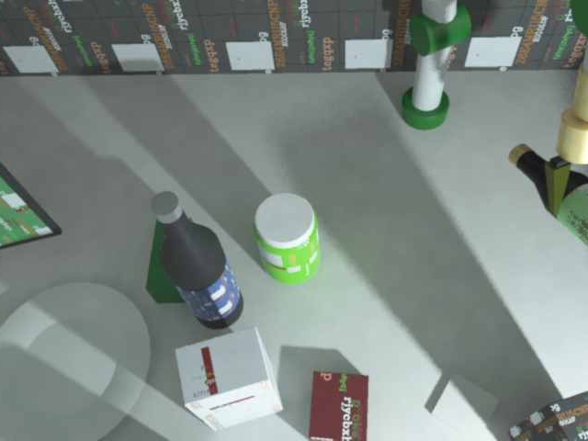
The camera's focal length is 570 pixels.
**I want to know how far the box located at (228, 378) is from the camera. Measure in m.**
about 0.633 meters

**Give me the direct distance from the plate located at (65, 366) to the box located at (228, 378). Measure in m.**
about 0.325 meters

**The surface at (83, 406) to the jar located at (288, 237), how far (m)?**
about 0.376 meters

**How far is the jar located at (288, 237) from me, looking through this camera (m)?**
about 0.755 meters

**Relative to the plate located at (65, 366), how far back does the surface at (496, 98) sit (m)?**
about 0.182 meters

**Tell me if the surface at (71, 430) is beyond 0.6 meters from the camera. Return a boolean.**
true

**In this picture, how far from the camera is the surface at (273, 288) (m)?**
about 0.866 meters

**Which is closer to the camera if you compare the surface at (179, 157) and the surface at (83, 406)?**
the surface at (83, 406)

